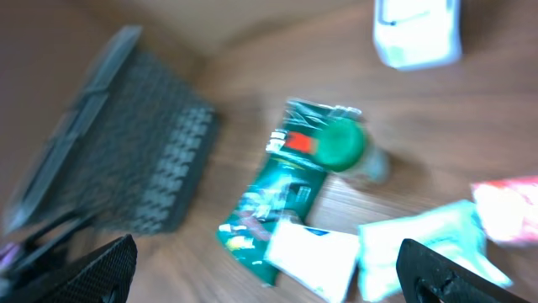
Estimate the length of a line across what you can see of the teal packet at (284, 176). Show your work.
Actual size ~ 28.9 cm
Edges: (242, 264), (319, 105)
Apparent size = sqrt((319 - 242)**2 + (264 - 105)**2) = 177 px
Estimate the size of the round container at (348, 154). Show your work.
Actual size ~ 11.0 cm
Edges: (318, 130), (387, 174)
Apparent size = sqrt((387 - 318)**2 + (174 - 130)**2) = 82 px
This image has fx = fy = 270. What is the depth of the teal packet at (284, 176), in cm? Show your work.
Distance = focal length * actual size / apparent size = 270 * 28.9 / 177 = 44.1 cm
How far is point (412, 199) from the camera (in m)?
0.32
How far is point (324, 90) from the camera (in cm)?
50.7
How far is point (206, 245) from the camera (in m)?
0.53
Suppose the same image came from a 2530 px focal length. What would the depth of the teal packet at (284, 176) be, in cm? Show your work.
Distance = focal length * actual size / apparent size = 2530 * 28.9 / 177 = 413.1 cm
